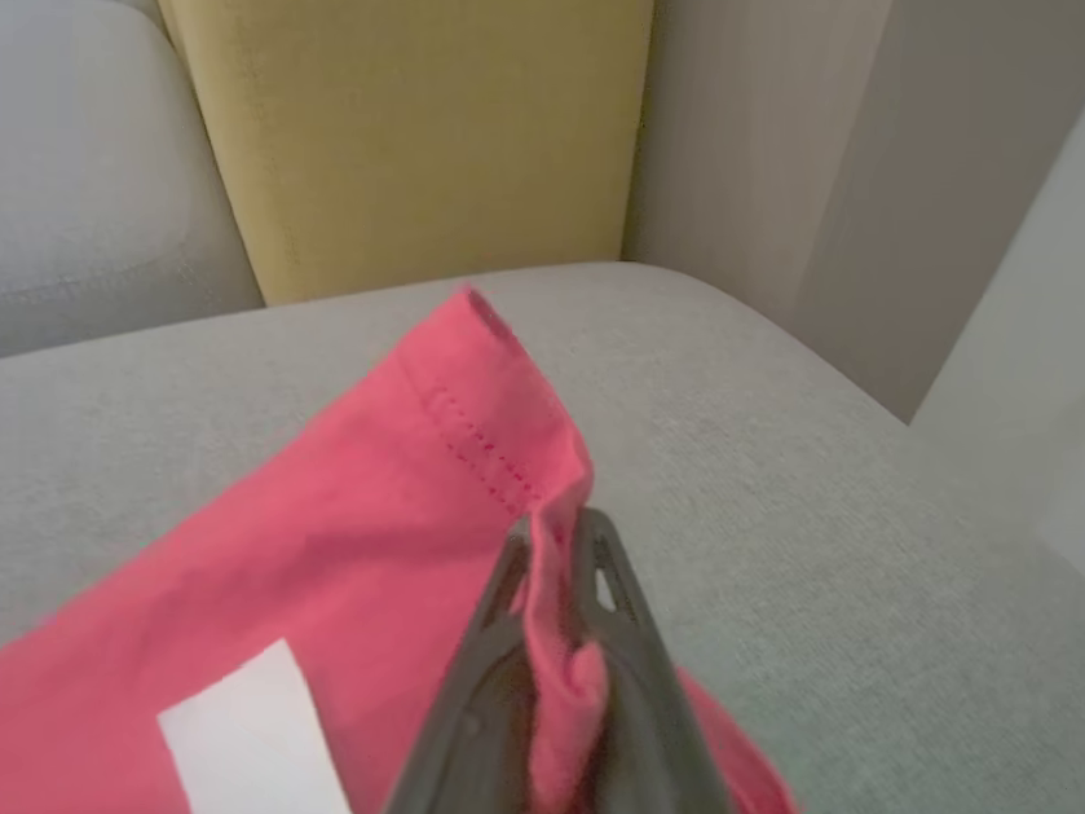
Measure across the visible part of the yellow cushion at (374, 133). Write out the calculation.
Actual span: about 31.2 cm
Opposite edges: (208, 133), (635, 133)
Apparent span = 635 - 208 = 427 px
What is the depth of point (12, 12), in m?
0.883
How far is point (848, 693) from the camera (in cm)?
20.2
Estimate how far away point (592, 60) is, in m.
0.448
